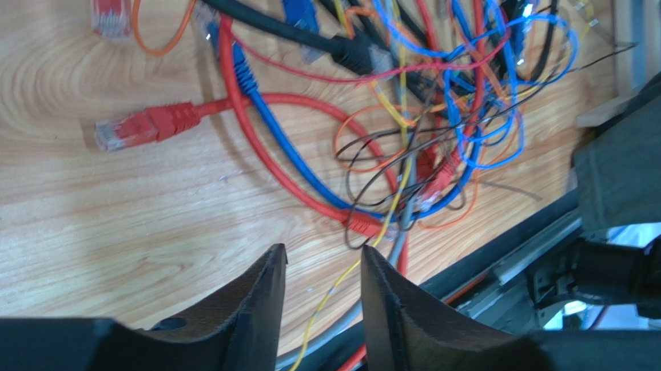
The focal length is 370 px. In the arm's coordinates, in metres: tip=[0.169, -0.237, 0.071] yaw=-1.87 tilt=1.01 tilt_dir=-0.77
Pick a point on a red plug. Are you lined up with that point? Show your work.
Red plug: at (152, 124)
Spot straight below the gripper: (253, 240)
Error right in the image: about -0.054 m
Error up in the image: about 0.054 m
Image right, in the arm's axes = (cos(yaw), sin(yaw)) = (cos(-1.87), sin(-1.87)) = (-0.295, -0.956)
Image up, in the arm's axes = (-sin(yaw), cos(yaw)) = (0.956, -0.295)
Move = error right * image right + error up * image up = -0.054 * (-0.295, -0.956) + 0.054 * (0.956, -0.295) = (0.068, 0.036) m
New position = tip + move = (0.169, -0.237) + (0.068, 0.036) = (0.237, -0.201) m
Distance to move = sqrt(0.068^2 + 0.036^2) = 0.077 m
Lined up (within 0.02 m)? 0.077 >= 0.02, so no
